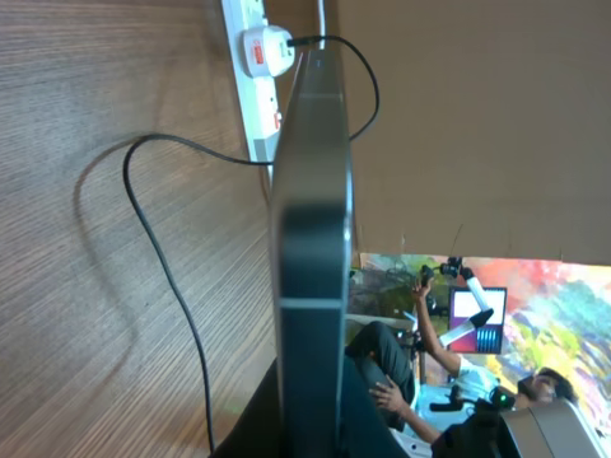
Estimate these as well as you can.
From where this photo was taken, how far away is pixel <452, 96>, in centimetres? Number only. 76.7
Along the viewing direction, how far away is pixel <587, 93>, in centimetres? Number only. 69.5
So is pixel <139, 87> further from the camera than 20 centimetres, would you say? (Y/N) Y
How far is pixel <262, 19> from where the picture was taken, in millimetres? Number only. 460
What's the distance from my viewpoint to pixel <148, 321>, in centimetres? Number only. 35.8
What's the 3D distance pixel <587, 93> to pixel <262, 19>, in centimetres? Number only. 58.4
